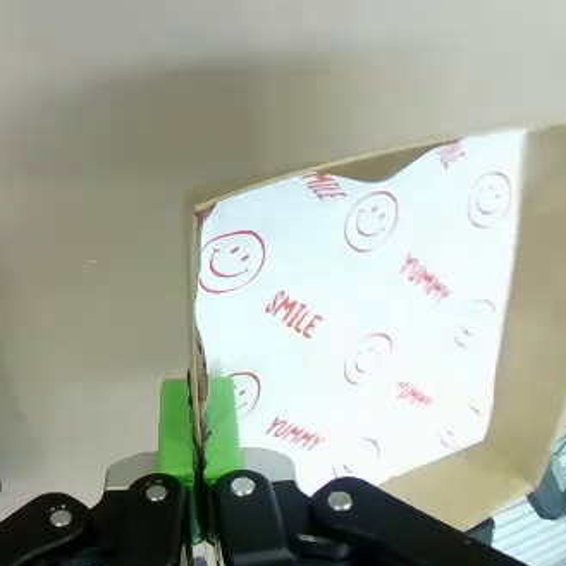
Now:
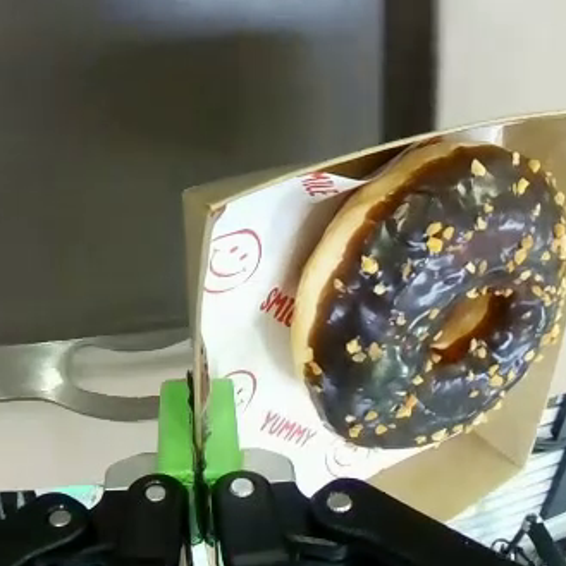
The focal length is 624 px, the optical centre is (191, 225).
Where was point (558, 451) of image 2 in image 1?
hidden
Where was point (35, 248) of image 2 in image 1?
out of view
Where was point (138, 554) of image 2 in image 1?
on the gripper
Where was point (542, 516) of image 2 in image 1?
out of view
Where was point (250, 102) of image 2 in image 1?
out of view
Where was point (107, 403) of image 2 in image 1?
out of view
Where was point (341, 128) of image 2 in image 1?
out of view
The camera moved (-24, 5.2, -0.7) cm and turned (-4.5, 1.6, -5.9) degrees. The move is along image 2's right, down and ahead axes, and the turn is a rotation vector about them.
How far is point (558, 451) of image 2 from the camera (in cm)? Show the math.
Same point in image 1: hidden, so can't triangulate
Depth by eye ≈ 66.9 cm
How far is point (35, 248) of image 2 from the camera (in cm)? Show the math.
Same point in image 1: out of view, so can't triangulate
Depth by eye ≈ 29.7 cm
